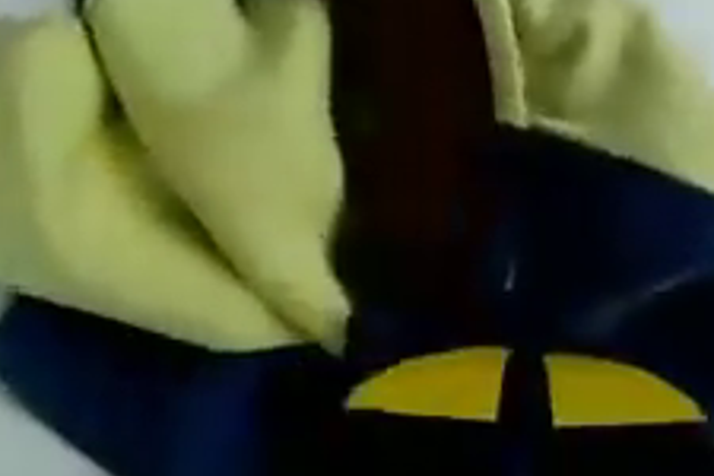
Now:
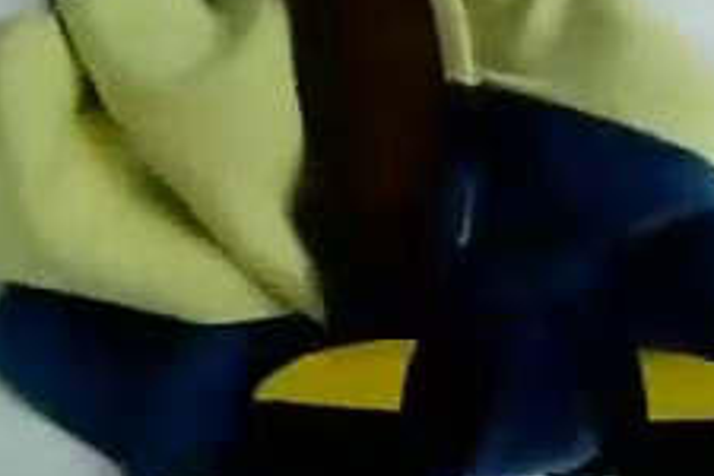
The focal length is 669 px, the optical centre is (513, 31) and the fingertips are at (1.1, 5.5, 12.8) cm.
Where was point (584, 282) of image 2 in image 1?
[622, 330]
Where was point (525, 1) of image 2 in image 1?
[578, 44]
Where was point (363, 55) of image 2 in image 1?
[404, 84]
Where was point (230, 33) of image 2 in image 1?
[264, 50]
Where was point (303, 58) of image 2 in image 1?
[339, 82]
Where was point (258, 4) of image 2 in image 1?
[296, 22]
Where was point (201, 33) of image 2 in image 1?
[234, 48]
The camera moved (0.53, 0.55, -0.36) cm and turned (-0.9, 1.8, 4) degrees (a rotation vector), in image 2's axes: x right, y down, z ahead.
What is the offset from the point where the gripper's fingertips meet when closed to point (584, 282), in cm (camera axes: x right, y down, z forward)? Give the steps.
In image 1: (622, 330)
Lens distortion: too large to triangulate
Depth ≈ 11.2 cm
Right of the camera ≈ 1.3 cm
Down from the camera ≈ 4.5 cm
Offset = (right, down, depth) - fingertips = (1.3, 4.5, 11.2) - (1.1, 5.5, 12.8) = (0.2, -1.0, -1.6) cm
Between the fingers? maybe
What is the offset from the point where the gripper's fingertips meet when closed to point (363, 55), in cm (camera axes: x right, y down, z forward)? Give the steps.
In image 1: (404, 84)
Lens distortion: small
Without the rotation = (404, 84) rotated by (0.9, -1.8, -4) degrees = (386, 82)
Shift in y = 82 - 55 = 27 px
Pixels from centre = 82 - 31 = 51 px
Depth = (focal length × move down - pixels from centre × move ahead) / shift = (669 × 0.55 - 51 × (-0.36)) / 27 = (367.95 - (-18.36)) / 27 = 386.31 / 27 = 14.3 cm
Right of the camera = (x - centre x) × depth / focal length = (363 - 513) × 14.3 / 669 = -3.2 cm
Down from the camera = (y - centre y) × depth / focal length = (55 - 31) × 14.3 / 669 = 0.5 cm
Offset = (right, down, depth) - fingertips = (-3.2, 0.5, 14.3) - (1.1, 5.5, 12.8) = (-4.3, -5.0, 1.5) cm
Between the fingers? no
